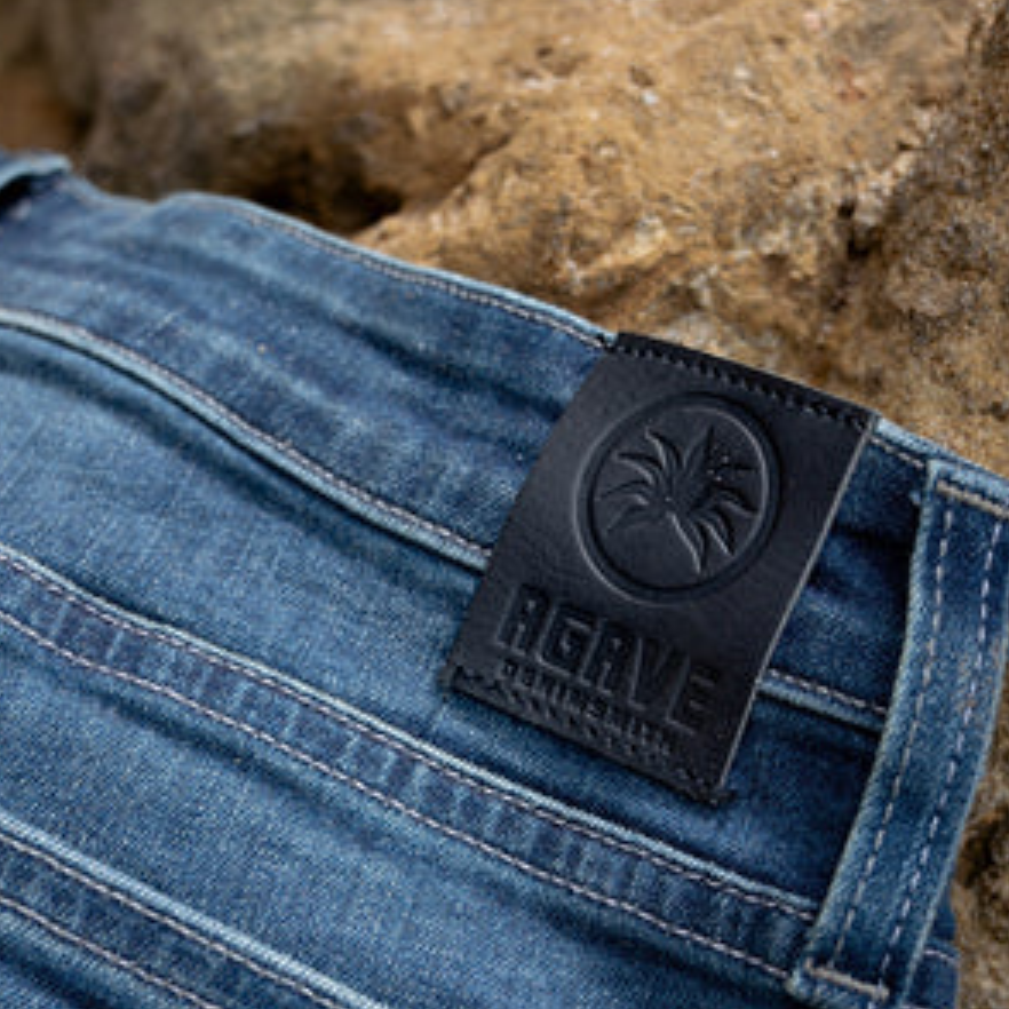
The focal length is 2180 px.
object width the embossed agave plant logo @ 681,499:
2.1 cm
